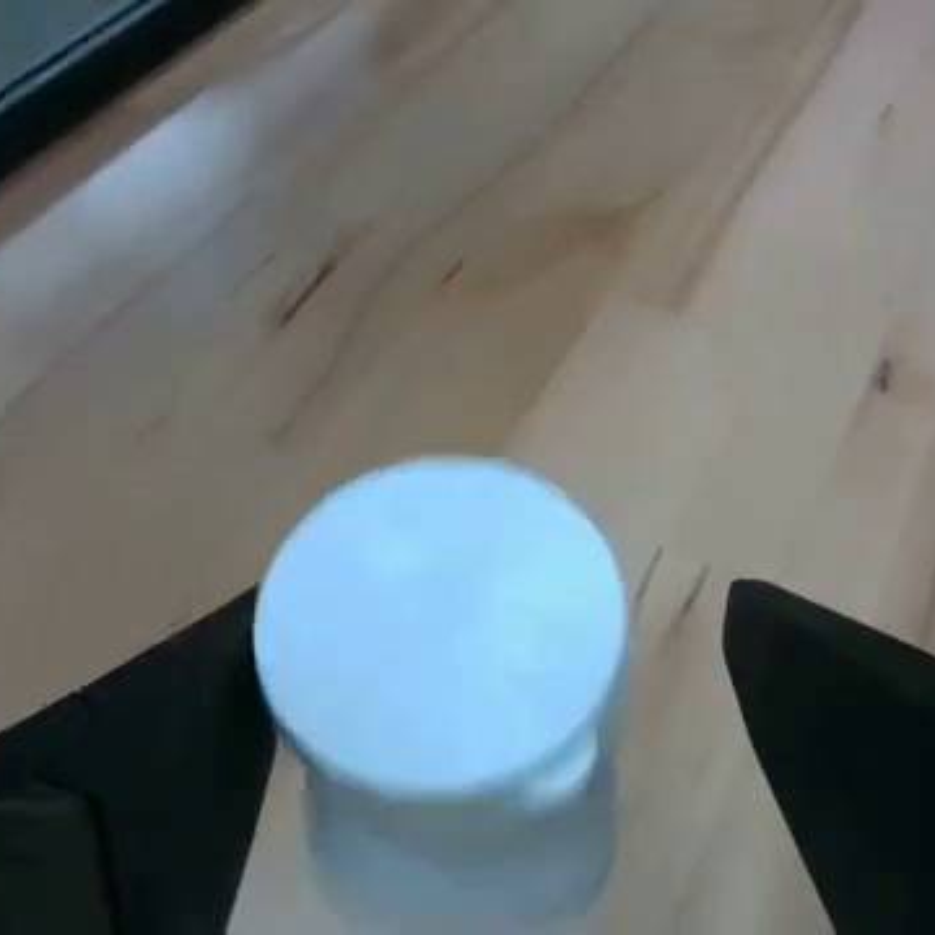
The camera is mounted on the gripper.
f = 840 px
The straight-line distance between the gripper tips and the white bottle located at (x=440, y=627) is 0.03 meters.
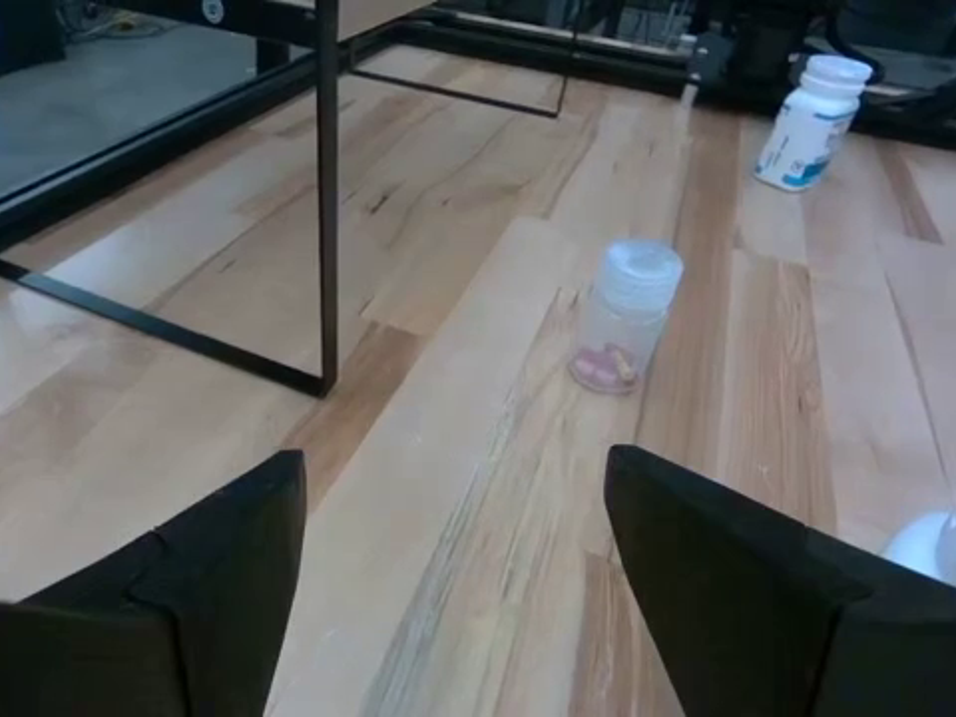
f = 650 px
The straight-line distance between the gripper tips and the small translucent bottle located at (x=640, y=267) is 0.18 meters.
